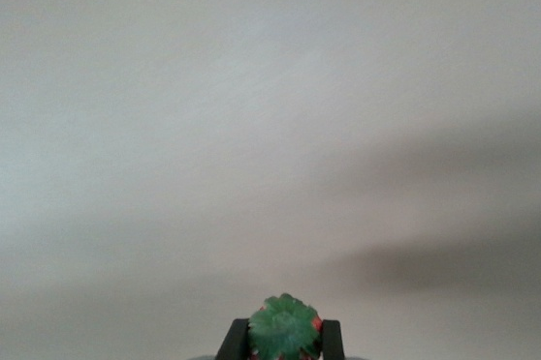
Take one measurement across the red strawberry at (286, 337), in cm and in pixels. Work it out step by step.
Actual size ≈ 2.8 cm
Endpoints: (248, 337), (320, 337)
Size in pixels = 320 - 248 = 72 px
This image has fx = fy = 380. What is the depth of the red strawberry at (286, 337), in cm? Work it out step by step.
Distance = focal length · actual size / size in pixels = 380 · 2.8 / 72 = 14.8 cm
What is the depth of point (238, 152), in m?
0.26
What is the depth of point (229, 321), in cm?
29.0
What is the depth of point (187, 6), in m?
0.24
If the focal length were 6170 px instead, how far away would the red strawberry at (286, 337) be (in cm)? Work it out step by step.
Distance = focal length · actual size / size in pixels = 6170 · 2.8 / 72 = 239.9 cm
